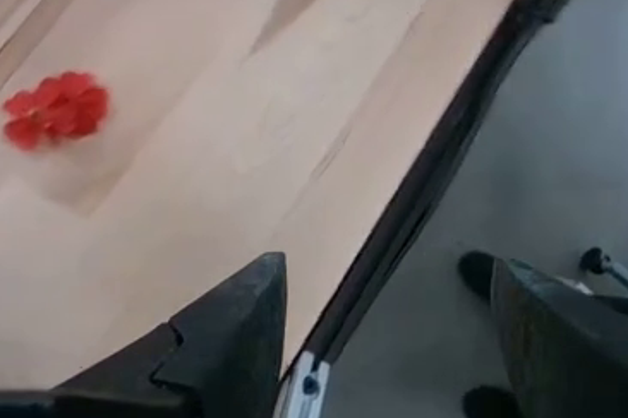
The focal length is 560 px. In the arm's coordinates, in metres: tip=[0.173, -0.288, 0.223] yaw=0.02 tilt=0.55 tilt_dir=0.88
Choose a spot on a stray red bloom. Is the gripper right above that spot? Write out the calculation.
Stray red bloom: at (59, 112)
Where the gripper would land: (218, 242)
Offset right in the picture ≈ -0.084 m
Offset up in the picture ≈ 0.070 m
Picture right, in the arm's axes = (cos(yaw), sin(yaw)) = (cos(0.02), sin(0.02)) = (1.000, 0.020)
Picture up, in the arm's axes = (-sin(yaw), cos(yaw)) = (-0.020, 1.000)
Move = offset right × picture right + offset up × picture up = -0.084 × (1.000, 0.020) + 0.070 × (-0.020, 1.000) = (-0.085, 0.068) m
New position = tip + move = (0.173, -0.288) + (-0.085, 0.068) = (0.088, -0.220) m
Distance to move = √((-0.085)² + 0.068²) = 0.109 m
Lined up (within 0.02 m)? 0.109 ≥ 0.02, so no
